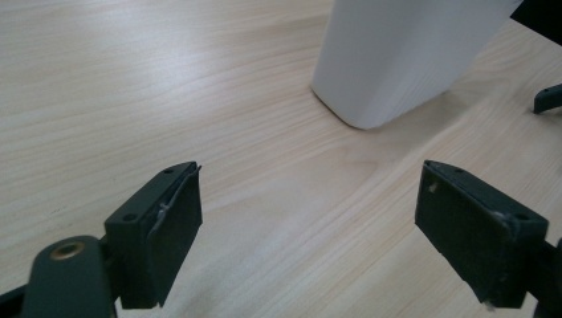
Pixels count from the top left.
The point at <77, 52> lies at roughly 215 millimeters from the camera.
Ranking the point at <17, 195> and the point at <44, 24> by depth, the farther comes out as the point at <44, 24>.
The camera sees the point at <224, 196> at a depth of 166 millimeters.
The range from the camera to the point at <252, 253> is 149 millimeters.
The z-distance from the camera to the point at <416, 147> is 223 millimeters.
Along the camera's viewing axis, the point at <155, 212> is 71 millimeters out.
